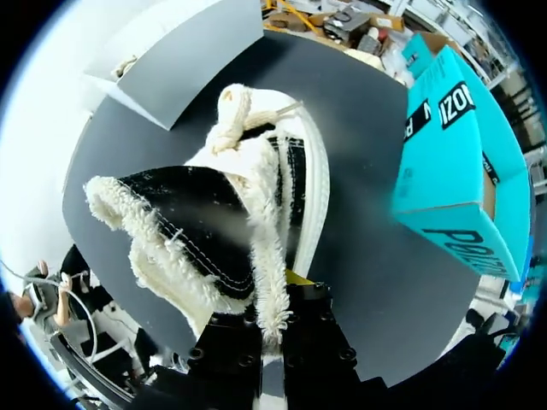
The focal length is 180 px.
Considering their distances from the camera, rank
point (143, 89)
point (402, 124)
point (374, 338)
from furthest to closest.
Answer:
point (402, 124), point (374, 338), point (143, 89)

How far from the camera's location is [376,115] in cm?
24.1

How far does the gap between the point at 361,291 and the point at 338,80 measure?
1.123 feet

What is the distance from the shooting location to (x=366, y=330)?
0.20 m

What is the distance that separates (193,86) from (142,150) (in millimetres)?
144

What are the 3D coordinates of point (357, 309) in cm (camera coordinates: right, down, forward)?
(12.1, 15.6, 21.0)

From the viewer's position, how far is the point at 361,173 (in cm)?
23.2

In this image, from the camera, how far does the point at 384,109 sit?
241 millimetres

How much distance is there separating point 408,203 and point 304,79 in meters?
0.25

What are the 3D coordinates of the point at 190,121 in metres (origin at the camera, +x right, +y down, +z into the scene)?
(-0.138, -0.132, 0.252)

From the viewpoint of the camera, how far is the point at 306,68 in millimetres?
255

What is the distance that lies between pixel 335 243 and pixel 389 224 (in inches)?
3.48

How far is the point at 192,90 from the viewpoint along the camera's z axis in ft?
0.79

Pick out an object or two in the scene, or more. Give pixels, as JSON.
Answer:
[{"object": "teal shoebox", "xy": [453, 171]}]

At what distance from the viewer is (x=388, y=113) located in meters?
0.24

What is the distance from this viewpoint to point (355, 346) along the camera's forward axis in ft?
0.66

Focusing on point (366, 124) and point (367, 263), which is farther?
point (366, 124)

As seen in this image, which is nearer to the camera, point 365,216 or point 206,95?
point 365,216
